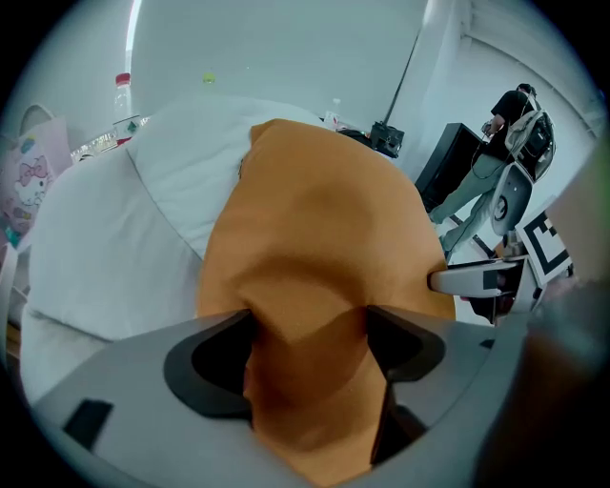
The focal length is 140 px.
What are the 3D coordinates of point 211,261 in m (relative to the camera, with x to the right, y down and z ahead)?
(-0.095, 0.021, 0.126)

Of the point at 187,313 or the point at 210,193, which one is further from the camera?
the point at 210,193

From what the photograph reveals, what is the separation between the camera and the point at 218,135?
0.18 meters

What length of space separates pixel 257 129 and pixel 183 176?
150 mm

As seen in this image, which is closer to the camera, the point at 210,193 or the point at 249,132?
the point at 210,193

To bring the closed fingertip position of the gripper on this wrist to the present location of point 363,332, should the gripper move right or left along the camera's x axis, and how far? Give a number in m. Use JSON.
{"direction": "right", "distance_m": 0.041}

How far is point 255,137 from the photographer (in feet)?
0.68

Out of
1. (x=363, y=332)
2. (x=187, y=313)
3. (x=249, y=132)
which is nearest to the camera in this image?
(x=363, y=332)

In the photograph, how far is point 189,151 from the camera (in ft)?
0.52

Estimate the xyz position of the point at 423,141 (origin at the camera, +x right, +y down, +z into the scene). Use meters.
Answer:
(1.614, -1.377, 1.409)

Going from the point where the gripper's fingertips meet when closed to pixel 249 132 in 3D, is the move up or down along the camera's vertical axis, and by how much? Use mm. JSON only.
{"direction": "up", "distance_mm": 248}

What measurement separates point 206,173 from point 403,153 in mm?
1789

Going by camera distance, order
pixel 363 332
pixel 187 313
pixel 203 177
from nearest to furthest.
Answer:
pixel 363 332 → pixel 187 313 → pixel 203 177

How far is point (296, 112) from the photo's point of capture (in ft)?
0.91

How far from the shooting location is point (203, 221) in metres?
0.19

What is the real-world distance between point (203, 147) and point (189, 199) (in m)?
0.09

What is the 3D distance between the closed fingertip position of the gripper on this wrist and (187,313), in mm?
176

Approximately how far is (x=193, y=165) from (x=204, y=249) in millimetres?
131

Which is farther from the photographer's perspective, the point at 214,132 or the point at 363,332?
the point at 214,132

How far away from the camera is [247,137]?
0.21 m

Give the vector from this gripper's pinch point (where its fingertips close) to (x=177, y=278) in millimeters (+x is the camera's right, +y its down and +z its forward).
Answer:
(-180, -3, 40)

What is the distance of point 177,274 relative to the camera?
6.00 inches

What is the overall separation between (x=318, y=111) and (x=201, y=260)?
854mm

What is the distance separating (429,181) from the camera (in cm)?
127.1

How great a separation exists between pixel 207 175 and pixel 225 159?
0.04 metres

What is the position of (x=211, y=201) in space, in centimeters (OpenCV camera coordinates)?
(-14.4, -5.9, 18.8)

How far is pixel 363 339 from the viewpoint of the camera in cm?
10.7
